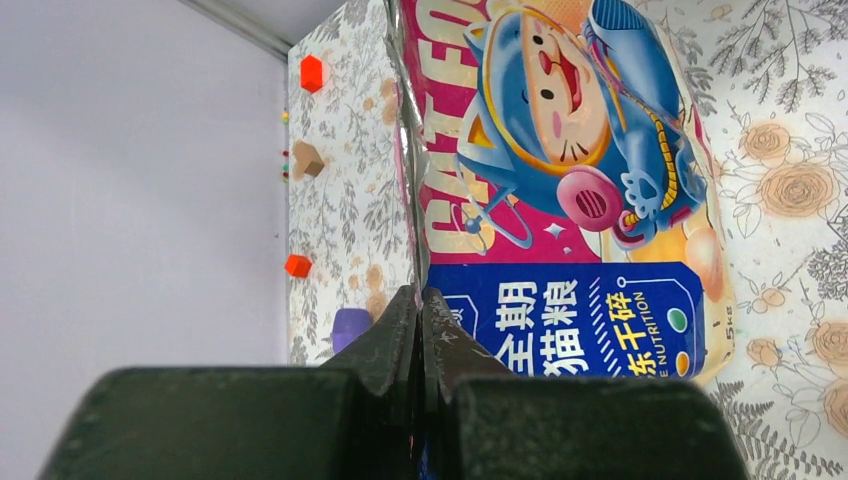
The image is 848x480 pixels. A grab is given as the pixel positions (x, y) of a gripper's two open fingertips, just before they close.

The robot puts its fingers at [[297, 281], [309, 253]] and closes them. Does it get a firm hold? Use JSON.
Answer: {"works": true}

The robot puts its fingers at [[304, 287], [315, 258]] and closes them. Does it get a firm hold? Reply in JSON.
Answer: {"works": false, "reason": "misses"}

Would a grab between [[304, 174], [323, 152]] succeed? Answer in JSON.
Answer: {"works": true}

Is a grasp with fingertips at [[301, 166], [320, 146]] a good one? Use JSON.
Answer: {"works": true}

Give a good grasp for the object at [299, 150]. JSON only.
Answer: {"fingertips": [[302, 177], [327, 158]]}

